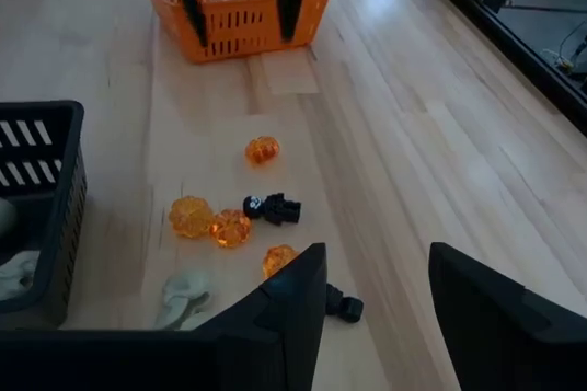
The orange ball @ (231,227) width (centimeters)? Number only.
Answer:
2.2
Please compare the orange ball @ (231,227) and the orange bin @ (241,18) and say which is nearer to the camera.
Answer:
orange ball
